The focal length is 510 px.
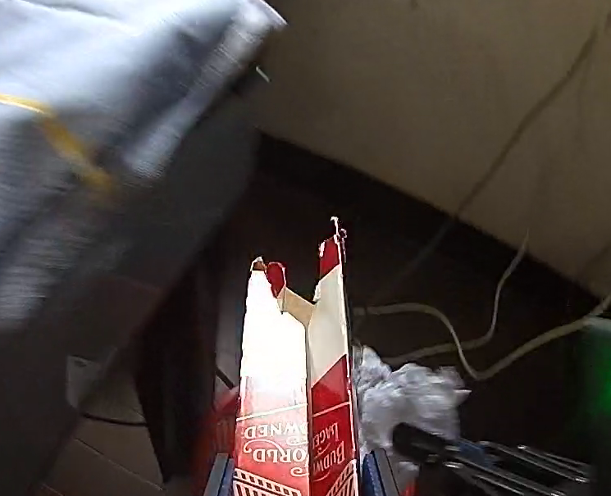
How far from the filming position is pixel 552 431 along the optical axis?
95.1 centimetres

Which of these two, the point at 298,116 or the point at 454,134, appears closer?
the point at 454,134

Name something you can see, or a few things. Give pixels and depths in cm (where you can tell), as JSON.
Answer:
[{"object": "white cable", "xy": [547, 339]}, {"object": "dark floor", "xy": [316, 202], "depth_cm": 125.9}, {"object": "torn red-and-white carton", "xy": [293, 439], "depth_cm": 11.0}]

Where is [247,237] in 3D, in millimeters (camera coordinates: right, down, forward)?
(-131, -25, 1139)

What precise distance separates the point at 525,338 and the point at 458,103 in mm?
557

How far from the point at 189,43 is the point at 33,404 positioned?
0.142 meters

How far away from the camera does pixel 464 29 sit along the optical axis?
33.74 inches

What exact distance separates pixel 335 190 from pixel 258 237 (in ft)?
0.762

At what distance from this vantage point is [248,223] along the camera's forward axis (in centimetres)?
116.7

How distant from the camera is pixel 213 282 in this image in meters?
0.379

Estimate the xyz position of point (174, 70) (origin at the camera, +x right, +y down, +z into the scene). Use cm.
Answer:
(-4.7, -6.6, 17.3)

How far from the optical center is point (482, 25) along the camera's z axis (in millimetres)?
838

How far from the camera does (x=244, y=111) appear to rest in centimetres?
24.6

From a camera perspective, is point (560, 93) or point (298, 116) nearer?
point (560, 93)

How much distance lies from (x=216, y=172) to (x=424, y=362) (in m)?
0.856

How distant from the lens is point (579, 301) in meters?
1.123

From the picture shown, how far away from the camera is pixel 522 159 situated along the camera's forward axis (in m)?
0.979

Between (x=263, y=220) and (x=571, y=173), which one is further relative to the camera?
(x=263, y=220)
